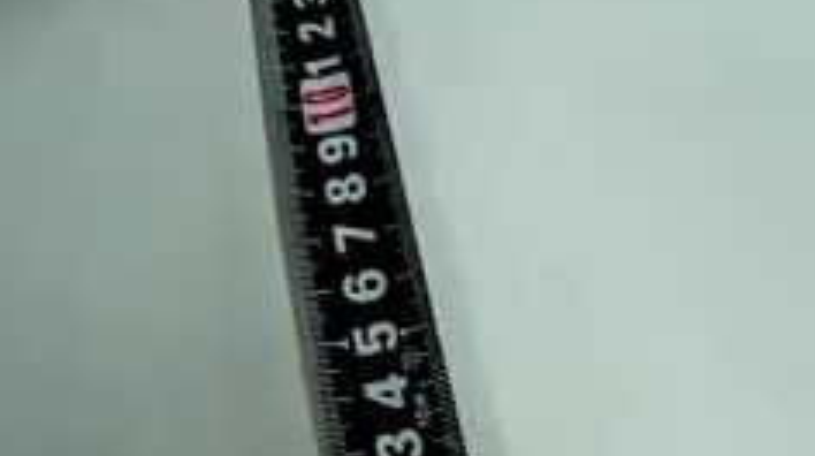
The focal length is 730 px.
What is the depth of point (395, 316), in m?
0.117
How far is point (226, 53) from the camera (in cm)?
17.0
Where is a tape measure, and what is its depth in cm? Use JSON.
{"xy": [378, 381], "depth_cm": 11.4}
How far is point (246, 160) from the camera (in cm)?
15.9
